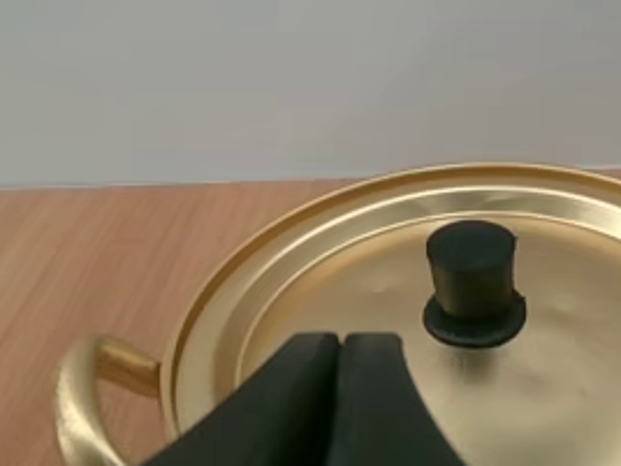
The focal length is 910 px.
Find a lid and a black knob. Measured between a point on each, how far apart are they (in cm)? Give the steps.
Lid: pixel (608, 358), depth ≈ 22.5 cm
Black knob: pixel (476, 311), depth ≈ 23.1 cm
Offset in the image plane ≈ 3.4 cm
Depth offset = 23.1 - 22.5 = 0.6 cm
Distance = √(offset in the image plane² + depth offset²) = √(3.4² + 0.6²) = 3.5 cm
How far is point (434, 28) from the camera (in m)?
0.409
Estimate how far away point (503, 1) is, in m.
0.402
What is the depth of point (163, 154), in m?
0.441
